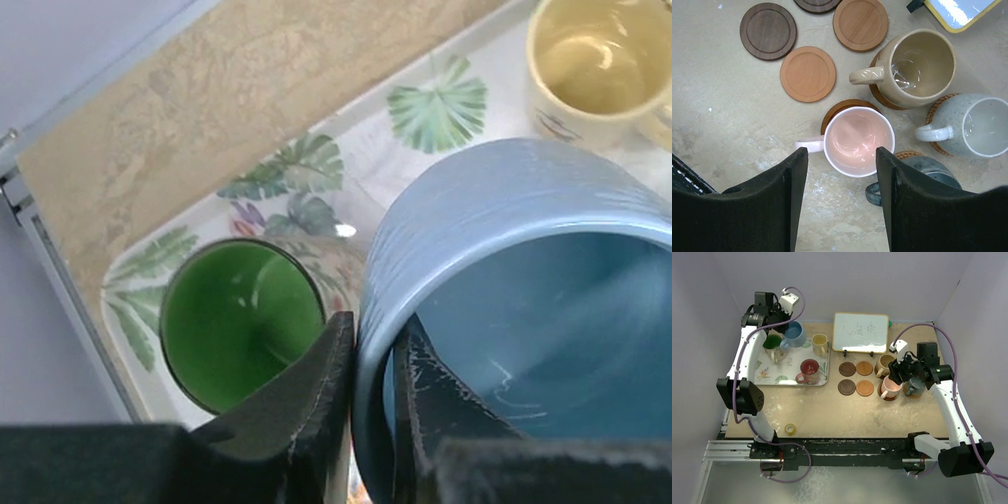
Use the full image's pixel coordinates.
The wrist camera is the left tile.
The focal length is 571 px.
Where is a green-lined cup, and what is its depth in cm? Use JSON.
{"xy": [237, 320], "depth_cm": 38.4}
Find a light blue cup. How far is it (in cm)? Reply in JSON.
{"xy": [592, 311], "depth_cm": 19.5}
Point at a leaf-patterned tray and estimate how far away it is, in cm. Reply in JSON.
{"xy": [431, 114], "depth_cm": 40.0}
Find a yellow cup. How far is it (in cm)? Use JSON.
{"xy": [611, 48], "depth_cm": 35.3}
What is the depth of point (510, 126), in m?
0.389
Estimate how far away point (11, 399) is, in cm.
42.5
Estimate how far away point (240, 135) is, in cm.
43.7
